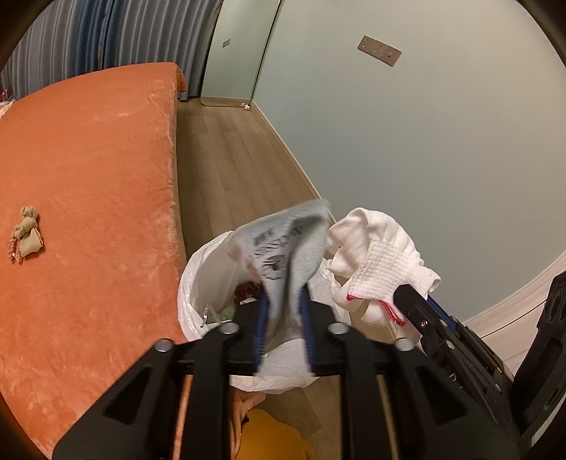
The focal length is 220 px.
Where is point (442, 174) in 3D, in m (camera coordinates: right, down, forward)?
(0.572, -0.201, 0.614)

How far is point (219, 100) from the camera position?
171.6cm

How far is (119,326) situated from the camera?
0.219 metres

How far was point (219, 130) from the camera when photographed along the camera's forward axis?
145.6cm

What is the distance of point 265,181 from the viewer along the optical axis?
1268mm

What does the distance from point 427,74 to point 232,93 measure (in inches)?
68.34

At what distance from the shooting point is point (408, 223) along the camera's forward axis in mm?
777

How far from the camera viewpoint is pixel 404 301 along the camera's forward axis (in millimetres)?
134

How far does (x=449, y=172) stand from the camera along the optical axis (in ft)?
1.934

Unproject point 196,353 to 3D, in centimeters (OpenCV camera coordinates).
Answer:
(-3.3, 4.6, 6.7)

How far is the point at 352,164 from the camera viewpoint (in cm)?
98.9

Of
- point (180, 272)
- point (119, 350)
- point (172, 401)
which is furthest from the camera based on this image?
point (180, 272)

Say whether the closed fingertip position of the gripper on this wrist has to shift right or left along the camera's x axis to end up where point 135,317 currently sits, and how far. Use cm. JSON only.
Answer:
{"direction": "left", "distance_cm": 21.0}

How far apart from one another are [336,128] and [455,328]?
110.9 centimetres

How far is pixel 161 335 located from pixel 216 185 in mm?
975

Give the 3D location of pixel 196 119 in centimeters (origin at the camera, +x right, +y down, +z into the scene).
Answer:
(-68.7, -87.8, 146.9)

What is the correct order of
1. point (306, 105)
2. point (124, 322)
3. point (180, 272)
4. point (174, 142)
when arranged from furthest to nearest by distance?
point (306, 105) > point (174, 142) > point (180, 272) > point (124, 322)

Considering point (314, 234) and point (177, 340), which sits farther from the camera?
point (177, 340)

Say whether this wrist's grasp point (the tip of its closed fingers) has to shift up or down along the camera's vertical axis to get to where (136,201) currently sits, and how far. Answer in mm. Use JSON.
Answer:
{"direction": "up", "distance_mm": 89}

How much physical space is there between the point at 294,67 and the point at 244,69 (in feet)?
2.154

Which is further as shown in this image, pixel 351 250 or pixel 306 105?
pixel 306 105

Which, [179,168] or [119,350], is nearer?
[119,350]

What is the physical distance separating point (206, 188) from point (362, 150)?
0.801 metres

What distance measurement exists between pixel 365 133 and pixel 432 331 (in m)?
0.977

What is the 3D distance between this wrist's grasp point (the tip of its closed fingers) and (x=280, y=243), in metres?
0.034

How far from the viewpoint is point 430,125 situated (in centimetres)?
60.6

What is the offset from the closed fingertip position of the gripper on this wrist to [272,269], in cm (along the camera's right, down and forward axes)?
(-0.5, -1.5, -2.2)
